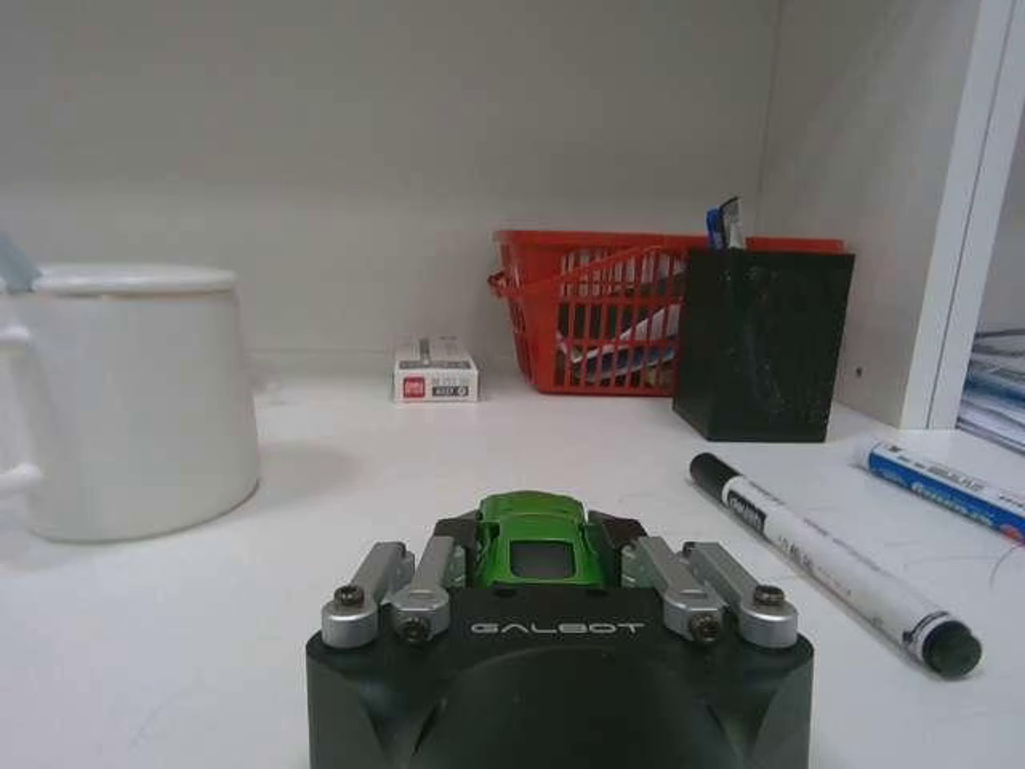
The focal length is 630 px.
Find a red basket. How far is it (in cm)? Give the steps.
Location: (609, 310)
Edges: (593, 395), (598, 232)
Size in the image = √((598 - 593)² + (395 - 232)²) = 163 px
True size ≈ 11.3 cm
Depth = focal length × true size / size in the image = 630 × 11.3 / 163 = 43.7 cm
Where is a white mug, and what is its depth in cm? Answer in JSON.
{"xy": [132, 394], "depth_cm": 21.2}
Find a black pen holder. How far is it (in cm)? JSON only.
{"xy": [761, 343], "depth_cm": 34.1}
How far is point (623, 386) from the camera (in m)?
0.441
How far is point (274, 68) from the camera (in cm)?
50.8
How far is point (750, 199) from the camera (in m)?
0.566
